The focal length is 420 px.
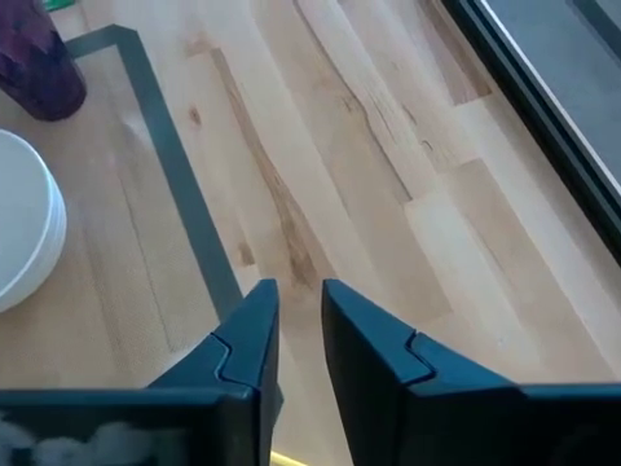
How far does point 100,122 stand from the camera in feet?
1.244

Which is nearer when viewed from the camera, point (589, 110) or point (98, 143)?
point (98, 143)

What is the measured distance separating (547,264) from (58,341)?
15.66 inches

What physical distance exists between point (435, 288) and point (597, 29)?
1669 mm

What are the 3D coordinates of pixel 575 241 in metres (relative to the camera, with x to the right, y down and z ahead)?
(0.215, 0.007, 0.365)

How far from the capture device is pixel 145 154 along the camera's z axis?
371 mm

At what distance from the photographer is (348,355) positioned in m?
0.086

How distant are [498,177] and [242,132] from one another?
0.229m

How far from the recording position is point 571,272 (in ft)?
1.171

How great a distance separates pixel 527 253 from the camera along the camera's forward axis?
1.183 feet

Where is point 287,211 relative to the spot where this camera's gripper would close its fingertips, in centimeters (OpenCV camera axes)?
(-2.0, -3.6, 25.1)

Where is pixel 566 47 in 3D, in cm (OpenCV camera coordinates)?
(86.9, -63.6, 151.8)

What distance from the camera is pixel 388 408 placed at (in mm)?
68

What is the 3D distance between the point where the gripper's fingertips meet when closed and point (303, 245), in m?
0.243

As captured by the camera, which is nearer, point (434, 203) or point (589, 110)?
point (434, 203)

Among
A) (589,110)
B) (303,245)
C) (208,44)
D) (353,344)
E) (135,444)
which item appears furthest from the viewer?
(589,110)

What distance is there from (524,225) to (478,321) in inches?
3.65

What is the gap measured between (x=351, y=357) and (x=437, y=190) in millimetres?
312

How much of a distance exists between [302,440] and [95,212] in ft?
0.826

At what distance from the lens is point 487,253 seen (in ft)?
1.177

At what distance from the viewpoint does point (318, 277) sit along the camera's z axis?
0.345 metres

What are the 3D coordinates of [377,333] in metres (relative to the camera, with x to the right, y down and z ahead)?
(0.012, 0.018, 0.077)

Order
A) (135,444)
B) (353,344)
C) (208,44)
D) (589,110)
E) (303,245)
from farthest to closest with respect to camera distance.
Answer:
(589,110)
(208,44)
(303,245)
(353,344)
(135,444)

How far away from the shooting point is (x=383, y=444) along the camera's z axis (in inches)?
2.80

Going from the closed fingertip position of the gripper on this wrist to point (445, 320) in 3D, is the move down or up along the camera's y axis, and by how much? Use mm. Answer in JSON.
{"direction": "down", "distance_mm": 50}

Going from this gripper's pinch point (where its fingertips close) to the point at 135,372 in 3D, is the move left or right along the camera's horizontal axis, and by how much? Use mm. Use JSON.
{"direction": "left", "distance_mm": 135}

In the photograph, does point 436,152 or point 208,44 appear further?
point 208,44
